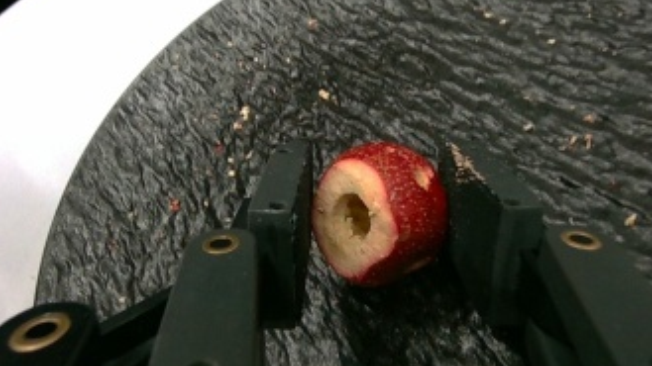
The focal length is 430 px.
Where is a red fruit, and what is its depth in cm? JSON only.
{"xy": [379, 214], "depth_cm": 8.4}
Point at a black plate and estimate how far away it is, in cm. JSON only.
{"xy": [611, 54], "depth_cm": 11.0}
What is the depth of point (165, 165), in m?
0.16
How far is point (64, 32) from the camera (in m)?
0.30
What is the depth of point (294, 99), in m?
0.16
